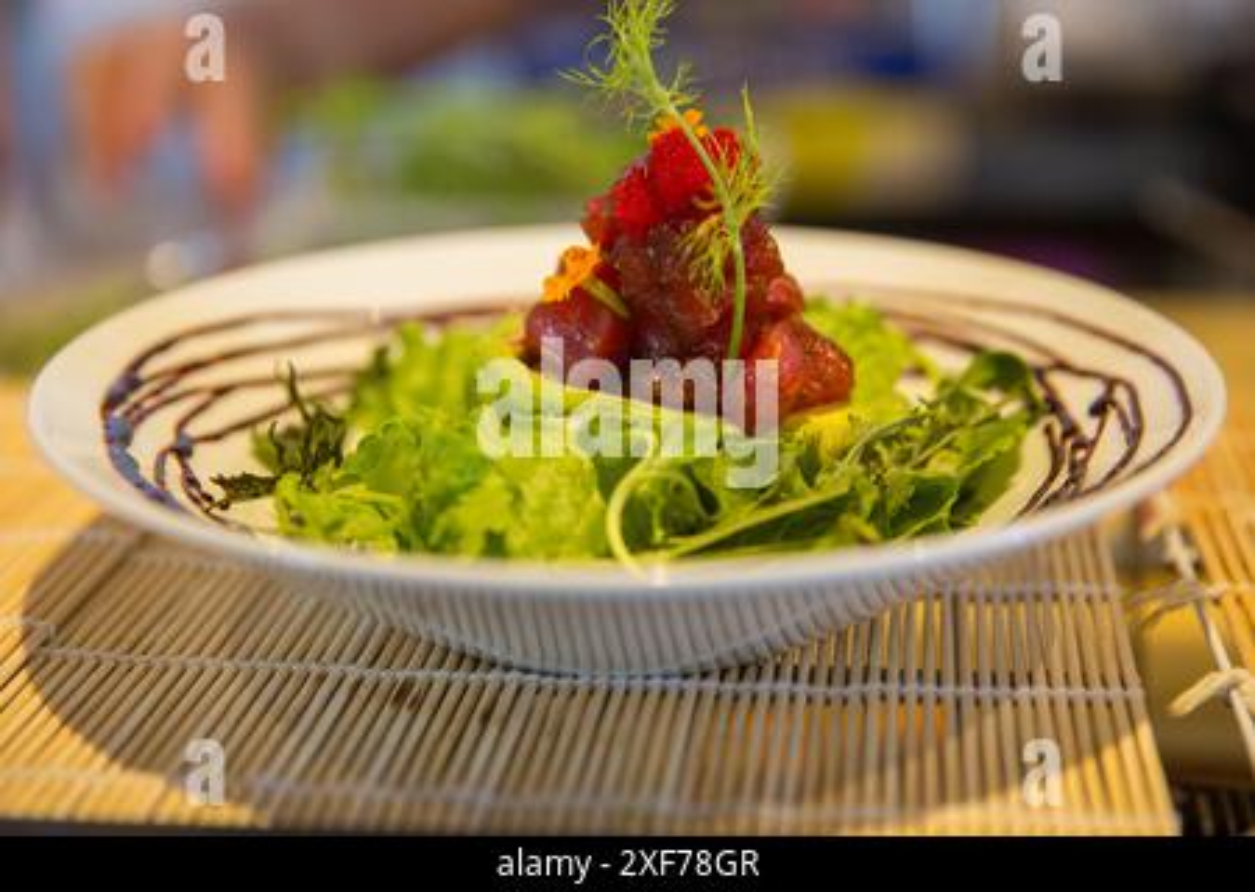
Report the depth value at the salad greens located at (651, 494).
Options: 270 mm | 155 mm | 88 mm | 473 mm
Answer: 473 mm
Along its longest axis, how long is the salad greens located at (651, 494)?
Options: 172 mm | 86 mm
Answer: 172 mm
